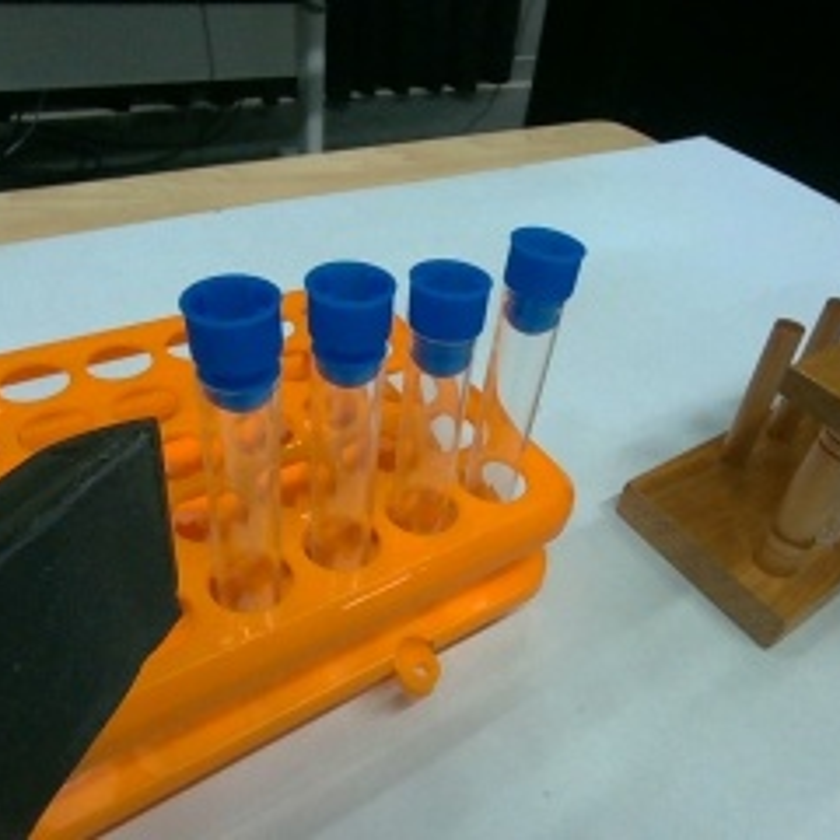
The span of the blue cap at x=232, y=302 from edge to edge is 1.4cm.
